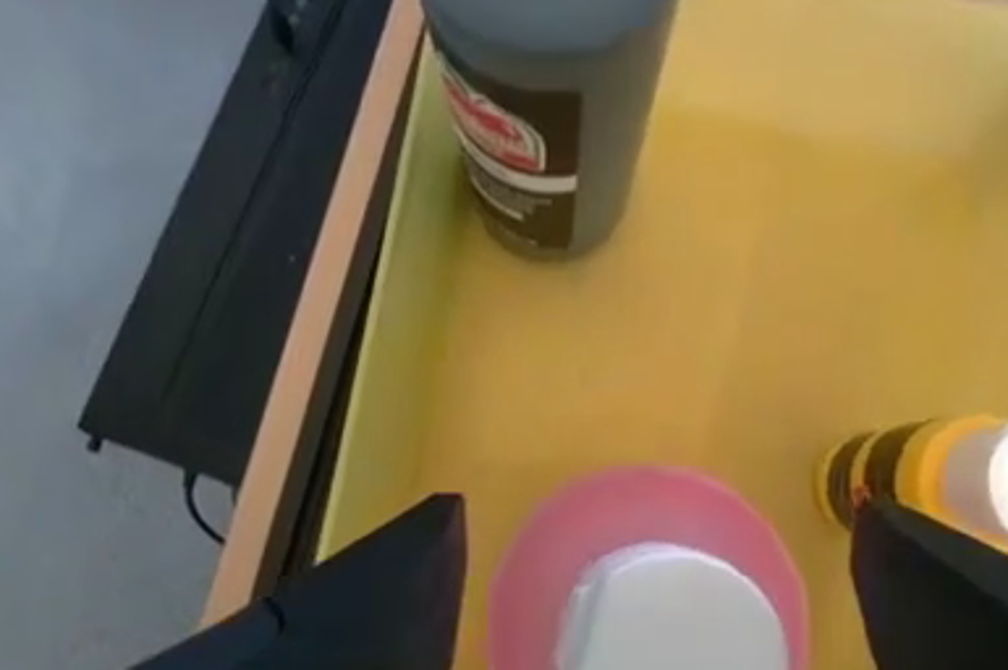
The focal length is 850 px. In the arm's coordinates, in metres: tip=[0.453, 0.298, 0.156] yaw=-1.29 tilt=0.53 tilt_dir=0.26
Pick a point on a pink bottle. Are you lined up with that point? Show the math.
Pink bottle: pixel (637, 652)
Spot straight below the gripper: (656, 532)
Offset right in the image ≈ -0.003 m
Offset up in the image ≈ -0.014 m
Image right, in the arm's axes = (cos(yaw), sin(yaw)) = (cos(-1.29), sin(-1.29)) = (0.277, -0.961)
Image up, in the arm's axes = (-sin(yaw), cos(yaw)) = (0.961, 0.277)
Move = offset right × image right + offset up × image up = -0.003 × (0.277, -0.961) + (-0.014) × (0.961, 0.277) = (-0.014, -0.001) m
New position = tip + move = (0.453, 0.298) + (-0.014, -0.001) = (0.439, 0.297) m
Length of the move = √((-0.014)² + (-0.001)²) = 0.014 m
Lined up (within 0.02 m)? 0.014 < 0.02, so yes
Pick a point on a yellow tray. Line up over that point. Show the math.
Yellow tray: pixel (860, 249)
Spot straight below the gripper: (656, 532)
Offset right in the image ≈ 0.083 m
Offset up in the image ≈ 0.093 m
Image right, in the arm's axes = (cos(yaw), sin(yaw)) = (cos(-1.29), sin(-1.29)) = (0.277, -0.961)
Image up, in the arm's axes = (-sin(yaw), cos(yaw)) = (0.961, 0.277)
Move = offset right × image right + offset up × image up = 0.083 × (0.277, -0.961) + 0.093 × (0.961, 0.277) = (0.112, -0.054) m
New position = tip + move = (0.453, 0.298) + (0.112, -0.054) = (0.565, 0.244) m
Length of the move = √(0.112² + (-0.054)²) = 0.124 m
Lined up already (within 0.02 m)? 0.124 ≥ 0.02, so no
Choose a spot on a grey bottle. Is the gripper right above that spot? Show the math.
Grey bottle: pixel (548, 48)
Spot straight below the gripper: (656, 532)
Offset right in the image ≈ -0.015 m
Offset up in the image ≈ 0.080 m
Image right, in the arm's axes = (cos(yaw), sin(yaw)) = (cos(-1.29), sin(-1.29)) = (0.277, -0.961)
Image up, in the arm's axes = (-sin(yaw), cos(yaw)) = (0.961, 0.277)
Move = offset right × image right + offset up × image up = -0.015 × (0.277, -0.961) + 0.080 × (0.961, 0.277) = (0.073, 0.037) m
New position = tip + move = (0.453, 0.298) + (0.073, 0.037) = (0.526, 0.335) m
Length of the move = √(0.073² + 0.037²) = 0.082 m
Lined up (within 0.02 m)? 0.082 ≥ 0.02, so no
